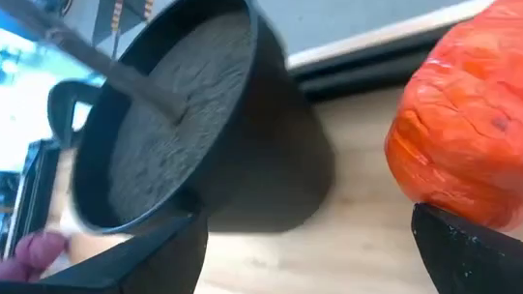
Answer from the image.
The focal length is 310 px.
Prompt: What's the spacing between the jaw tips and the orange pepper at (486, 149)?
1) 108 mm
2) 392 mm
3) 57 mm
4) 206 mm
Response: 3) 57 mm

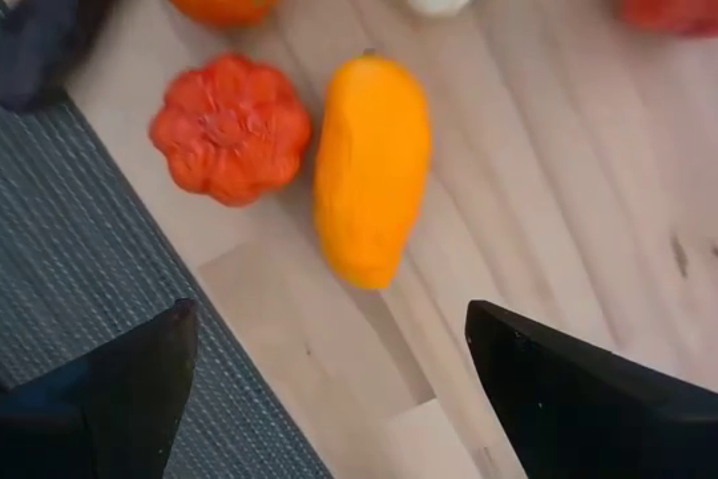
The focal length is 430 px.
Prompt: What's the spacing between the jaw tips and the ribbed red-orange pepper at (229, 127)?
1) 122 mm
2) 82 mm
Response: 1) 122 mm

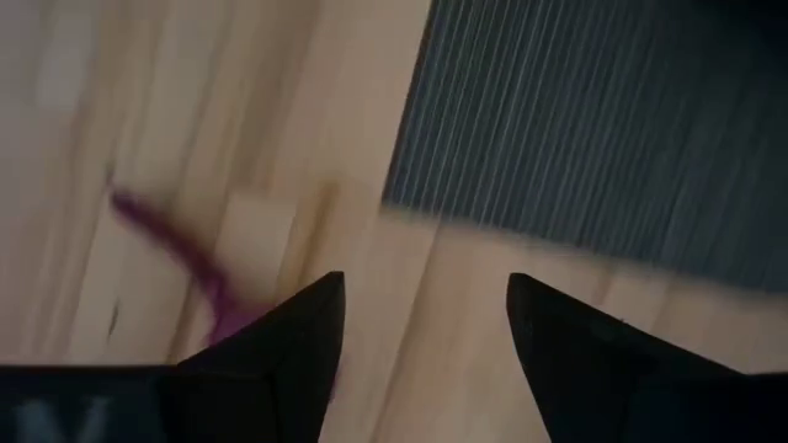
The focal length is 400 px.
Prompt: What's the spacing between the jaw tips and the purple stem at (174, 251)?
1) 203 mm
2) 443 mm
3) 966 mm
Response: 1) 203 mm

